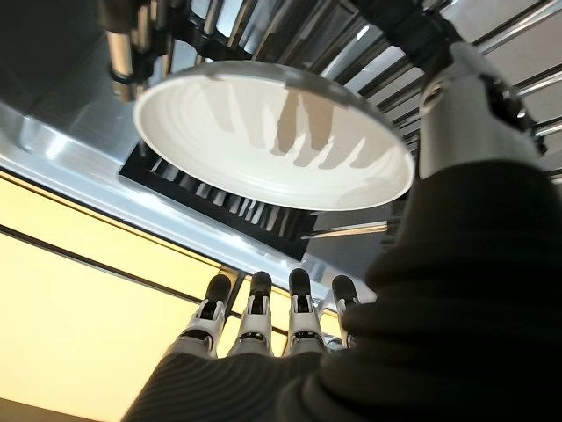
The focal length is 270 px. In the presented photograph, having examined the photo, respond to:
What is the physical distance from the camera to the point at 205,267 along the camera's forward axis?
1.308 feet

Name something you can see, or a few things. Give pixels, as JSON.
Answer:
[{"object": "dish rack", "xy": [263, 36]}, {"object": "cream plate", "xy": [272, 135]}]

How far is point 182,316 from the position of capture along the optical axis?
381 mm
